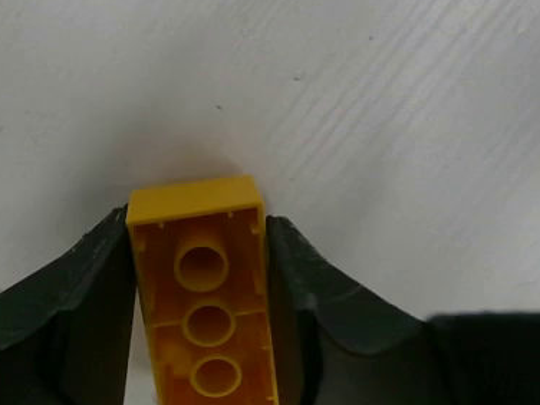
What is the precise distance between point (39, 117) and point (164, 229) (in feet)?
0.140

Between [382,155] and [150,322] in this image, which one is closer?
[150,322]

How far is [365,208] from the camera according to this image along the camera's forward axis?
0.161 metres

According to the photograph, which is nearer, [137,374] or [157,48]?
[157,48]

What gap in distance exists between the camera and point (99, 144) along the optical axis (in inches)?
5.49

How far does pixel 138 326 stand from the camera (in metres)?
0.164

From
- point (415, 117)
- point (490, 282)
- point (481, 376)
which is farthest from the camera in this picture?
point (490, 282)

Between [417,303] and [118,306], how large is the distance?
0.328ft

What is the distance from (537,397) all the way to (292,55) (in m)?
0.118

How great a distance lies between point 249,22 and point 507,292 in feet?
0.381

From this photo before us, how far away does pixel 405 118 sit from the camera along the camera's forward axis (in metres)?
0.152

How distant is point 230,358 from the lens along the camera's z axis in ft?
0.454

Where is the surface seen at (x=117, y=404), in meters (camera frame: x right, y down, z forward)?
(-0.031, 0.040, 0.113)

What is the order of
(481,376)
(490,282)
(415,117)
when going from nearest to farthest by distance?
(481,376), (415,117), (490,282)

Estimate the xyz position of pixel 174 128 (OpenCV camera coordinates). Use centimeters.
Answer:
(-2.5, -1.9, 14.2)

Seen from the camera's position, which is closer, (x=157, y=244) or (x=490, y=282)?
(x=157, y=244)

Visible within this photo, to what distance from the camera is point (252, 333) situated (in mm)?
140

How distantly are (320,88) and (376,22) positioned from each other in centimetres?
2.1

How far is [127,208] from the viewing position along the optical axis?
5.61 inches

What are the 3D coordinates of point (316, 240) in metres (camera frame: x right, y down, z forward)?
(0.013, 0.011, 0.162)

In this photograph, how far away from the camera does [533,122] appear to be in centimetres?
16.0

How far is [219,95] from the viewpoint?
0.461 ft
